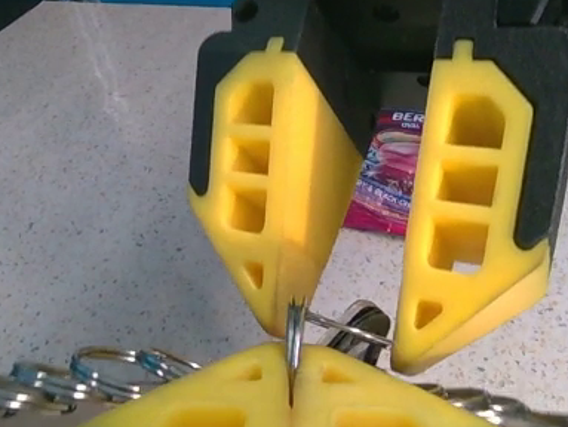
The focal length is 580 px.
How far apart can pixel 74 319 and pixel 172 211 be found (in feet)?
0.357

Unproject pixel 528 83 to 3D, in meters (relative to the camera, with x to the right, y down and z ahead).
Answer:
(0.044, -0.023, 0.101)

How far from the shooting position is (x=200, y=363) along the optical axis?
34.7 cm

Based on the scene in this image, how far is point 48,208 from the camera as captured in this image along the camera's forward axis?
46.3cm

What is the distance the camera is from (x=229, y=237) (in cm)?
12.9

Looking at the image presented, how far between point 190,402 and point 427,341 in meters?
0.053

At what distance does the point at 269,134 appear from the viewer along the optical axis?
0.125 metres

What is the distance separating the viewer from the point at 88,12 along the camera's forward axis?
2.444 feet

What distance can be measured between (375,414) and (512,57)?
0.067 meters

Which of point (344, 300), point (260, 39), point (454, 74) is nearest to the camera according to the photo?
point (454, 74)

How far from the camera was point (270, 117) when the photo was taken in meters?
0.133

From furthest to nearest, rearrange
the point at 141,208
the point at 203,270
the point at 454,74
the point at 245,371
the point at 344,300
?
the point at 141,208 → the point at 203,270 → the point at 344,300 → the point at 454,74 → the point at 245,371

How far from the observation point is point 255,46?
127mm

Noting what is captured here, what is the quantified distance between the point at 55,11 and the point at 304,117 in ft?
2.462

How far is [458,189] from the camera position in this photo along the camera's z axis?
4.46 inches

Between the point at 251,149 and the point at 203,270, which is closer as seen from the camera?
the point at 251,149

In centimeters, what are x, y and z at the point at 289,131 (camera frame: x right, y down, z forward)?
(0.1, -1.8, 12.3)

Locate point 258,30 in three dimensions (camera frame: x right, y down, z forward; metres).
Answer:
(-0.006, -0.041, 0.128)

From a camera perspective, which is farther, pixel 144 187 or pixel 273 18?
pixel 144 187

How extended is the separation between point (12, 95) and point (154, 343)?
379mm

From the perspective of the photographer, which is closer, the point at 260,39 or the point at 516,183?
the point at 516,183

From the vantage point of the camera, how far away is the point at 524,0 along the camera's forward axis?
0.102 meters

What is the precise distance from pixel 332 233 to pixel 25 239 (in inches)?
14.05
